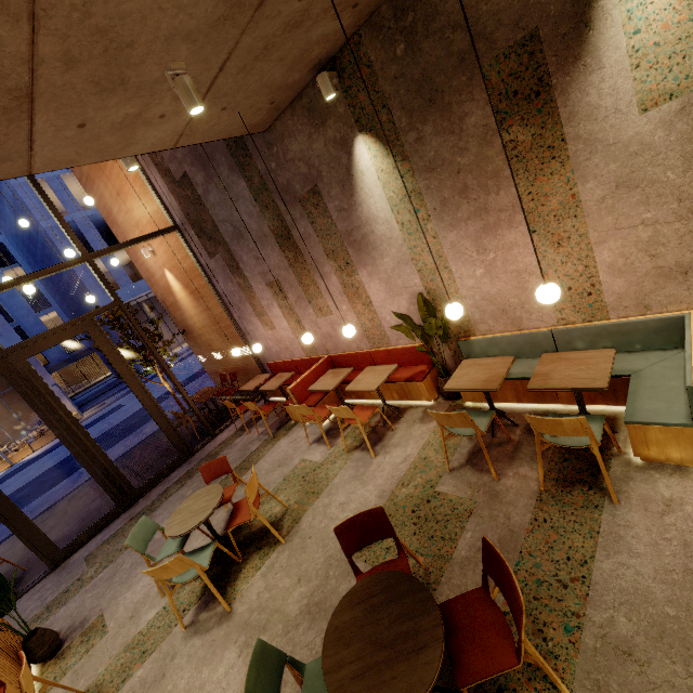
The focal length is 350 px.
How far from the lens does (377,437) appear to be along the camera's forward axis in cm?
516

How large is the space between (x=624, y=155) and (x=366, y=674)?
14.0ft

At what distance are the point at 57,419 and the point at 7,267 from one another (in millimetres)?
51787

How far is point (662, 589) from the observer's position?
88.0 inches

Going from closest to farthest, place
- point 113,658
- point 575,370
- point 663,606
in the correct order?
point 663,606 < point 575,370 < point 113,658

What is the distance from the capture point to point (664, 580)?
2.27 m

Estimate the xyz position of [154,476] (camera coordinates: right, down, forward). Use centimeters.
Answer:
(-404, 274, 728)

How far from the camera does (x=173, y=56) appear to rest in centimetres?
272

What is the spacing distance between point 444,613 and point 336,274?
4.69 meters

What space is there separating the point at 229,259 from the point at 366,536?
6.44m

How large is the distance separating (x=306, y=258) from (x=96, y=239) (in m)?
29.2

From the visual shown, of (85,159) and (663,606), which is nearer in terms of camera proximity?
(663,606)

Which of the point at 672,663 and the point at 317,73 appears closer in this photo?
the point at 672,663

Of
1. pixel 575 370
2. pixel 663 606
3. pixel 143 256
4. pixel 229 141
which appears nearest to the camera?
pixel 663 606

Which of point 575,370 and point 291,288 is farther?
point 291,288

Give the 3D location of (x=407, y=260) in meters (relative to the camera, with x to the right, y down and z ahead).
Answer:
(0.85, -1.20, 4.83)

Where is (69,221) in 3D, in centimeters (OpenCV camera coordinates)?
(-2102, -950, 2633)

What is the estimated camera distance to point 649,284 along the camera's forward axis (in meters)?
3.34

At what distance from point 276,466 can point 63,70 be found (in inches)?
205

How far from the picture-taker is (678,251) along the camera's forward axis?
3.09 meters

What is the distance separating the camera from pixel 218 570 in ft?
13.9

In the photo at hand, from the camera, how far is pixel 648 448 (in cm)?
295

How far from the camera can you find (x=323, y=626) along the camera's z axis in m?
3.03
